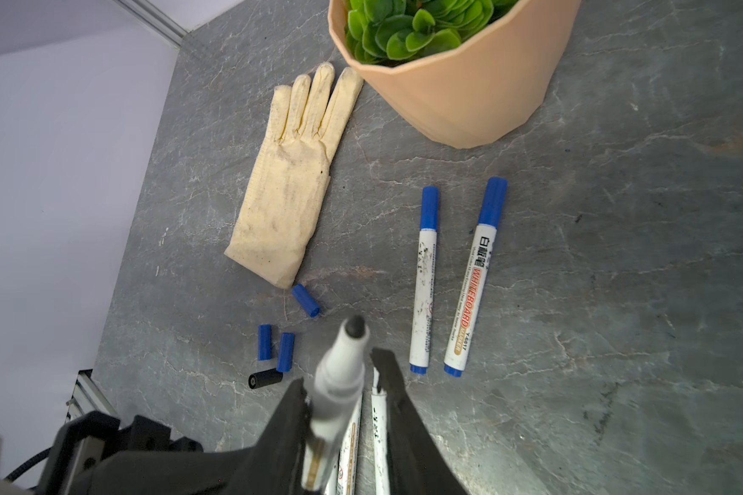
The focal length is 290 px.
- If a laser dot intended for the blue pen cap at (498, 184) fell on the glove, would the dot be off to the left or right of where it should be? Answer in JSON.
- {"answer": "left"}
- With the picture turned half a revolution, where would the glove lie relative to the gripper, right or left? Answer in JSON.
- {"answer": "right"}
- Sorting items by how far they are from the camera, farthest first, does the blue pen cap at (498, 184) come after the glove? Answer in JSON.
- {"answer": "yes"}
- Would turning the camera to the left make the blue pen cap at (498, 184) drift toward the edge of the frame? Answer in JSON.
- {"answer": "yes"}
